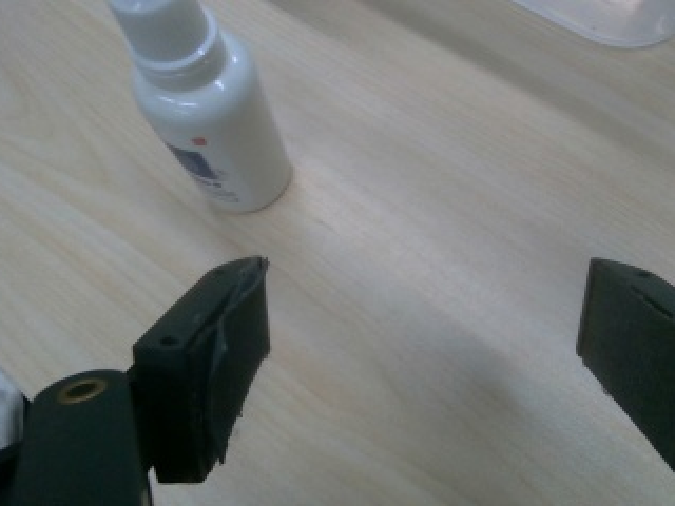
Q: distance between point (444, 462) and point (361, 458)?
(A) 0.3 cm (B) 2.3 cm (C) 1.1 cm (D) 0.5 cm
B
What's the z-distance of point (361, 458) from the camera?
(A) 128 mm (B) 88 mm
A
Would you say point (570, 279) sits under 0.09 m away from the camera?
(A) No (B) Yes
A
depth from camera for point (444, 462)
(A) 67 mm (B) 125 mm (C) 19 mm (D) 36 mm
B
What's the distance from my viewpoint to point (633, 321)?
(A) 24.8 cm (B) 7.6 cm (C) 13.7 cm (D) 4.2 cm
B
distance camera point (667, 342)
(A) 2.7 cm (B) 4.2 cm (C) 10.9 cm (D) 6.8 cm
D
